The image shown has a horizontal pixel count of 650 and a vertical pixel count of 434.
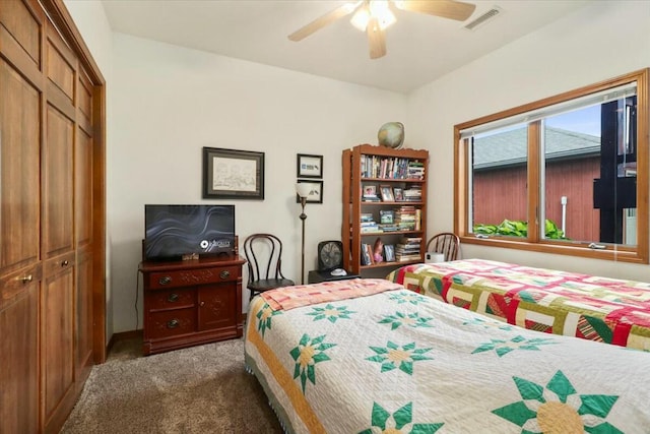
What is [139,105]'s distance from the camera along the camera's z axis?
110 inches

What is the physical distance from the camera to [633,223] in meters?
2.26

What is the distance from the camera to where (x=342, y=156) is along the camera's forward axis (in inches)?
145

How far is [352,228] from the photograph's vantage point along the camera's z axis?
350 cm

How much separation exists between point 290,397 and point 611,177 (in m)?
2.86

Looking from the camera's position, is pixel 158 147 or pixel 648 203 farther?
pixel 158 147

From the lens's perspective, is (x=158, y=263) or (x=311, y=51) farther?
(x=311, y=51)

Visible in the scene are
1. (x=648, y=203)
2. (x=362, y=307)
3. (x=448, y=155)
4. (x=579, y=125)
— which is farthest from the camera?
(x=448, y=155)

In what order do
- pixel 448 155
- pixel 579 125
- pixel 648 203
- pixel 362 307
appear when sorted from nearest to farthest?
1. pixel 362 307
2. pixel 648 203
3. pixel 579 125
4. pixel 448 155

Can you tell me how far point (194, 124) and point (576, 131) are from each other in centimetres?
345

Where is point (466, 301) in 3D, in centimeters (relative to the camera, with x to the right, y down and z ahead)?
(96, 57, 210)

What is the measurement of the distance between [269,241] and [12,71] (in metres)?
2.41

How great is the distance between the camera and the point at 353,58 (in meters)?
3.19

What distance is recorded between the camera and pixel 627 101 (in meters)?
2.30

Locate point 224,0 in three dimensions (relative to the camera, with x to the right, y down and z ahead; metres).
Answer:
(-0.74, -1.60, 2.29)

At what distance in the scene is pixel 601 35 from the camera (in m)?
2.33

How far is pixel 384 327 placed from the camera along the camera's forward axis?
136 cm

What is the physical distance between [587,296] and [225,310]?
2.56 metres

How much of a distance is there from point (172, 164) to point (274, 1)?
1654mm

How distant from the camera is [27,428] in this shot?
1.24 m

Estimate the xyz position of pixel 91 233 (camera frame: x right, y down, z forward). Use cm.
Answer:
(-166, 12, 220)

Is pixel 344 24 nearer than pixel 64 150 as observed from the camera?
No

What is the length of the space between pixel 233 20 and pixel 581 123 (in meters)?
3.04
